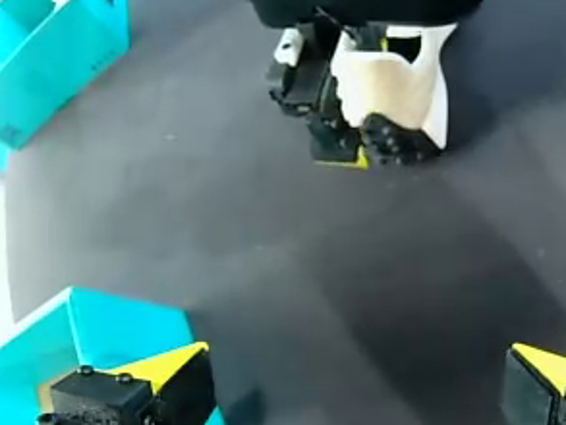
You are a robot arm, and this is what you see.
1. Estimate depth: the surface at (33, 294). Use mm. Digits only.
501
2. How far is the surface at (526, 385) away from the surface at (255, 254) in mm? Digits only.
301
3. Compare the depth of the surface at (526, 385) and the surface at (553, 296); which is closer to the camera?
surface at (526, 385)
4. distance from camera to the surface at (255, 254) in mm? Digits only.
379
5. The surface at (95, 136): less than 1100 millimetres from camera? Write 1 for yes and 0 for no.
1
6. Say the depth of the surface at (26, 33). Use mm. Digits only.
772
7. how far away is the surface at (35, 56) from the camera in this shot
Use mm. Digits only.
501
